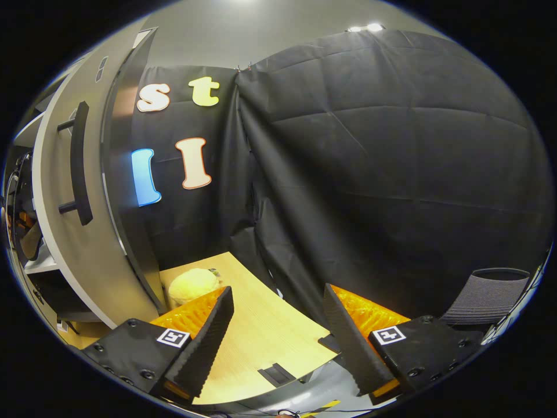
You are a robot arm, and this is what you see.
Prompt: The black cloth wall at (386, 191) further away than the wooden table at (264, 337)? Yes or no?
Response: yes

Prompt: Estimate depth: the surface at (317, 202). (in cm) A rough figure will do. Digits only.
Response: 78

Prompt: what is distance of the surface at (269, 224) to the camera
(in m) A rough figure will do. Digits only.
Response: 1.03

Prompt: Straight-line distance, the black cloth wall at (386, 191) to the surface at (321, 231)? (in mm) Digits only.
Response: 344

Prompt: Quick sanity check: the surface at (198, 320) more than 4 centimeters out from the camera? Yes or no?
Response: yes

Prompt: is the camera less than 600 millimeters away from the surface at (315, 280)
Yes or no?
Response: no

